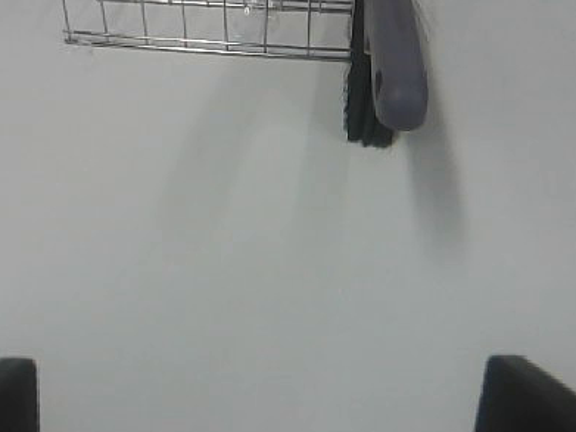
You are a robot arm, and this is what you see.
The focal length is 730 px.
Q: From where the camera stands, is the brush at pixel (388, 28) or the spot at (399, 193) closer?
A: The brush at pixel (388, 28).
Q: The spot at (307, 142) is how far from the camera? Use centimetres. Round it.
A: 57 centimetres.
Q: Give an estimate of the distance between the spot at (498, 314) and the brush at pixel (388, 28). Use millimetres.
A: 185 millimetres.
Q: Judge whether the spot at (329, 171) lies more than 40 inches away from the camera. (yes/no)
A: No.
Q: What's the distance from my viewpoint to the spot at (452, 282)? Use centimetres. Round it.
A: 47 centimetres.
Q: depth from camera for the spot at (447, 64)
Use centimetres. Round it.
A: 64 centimetres.
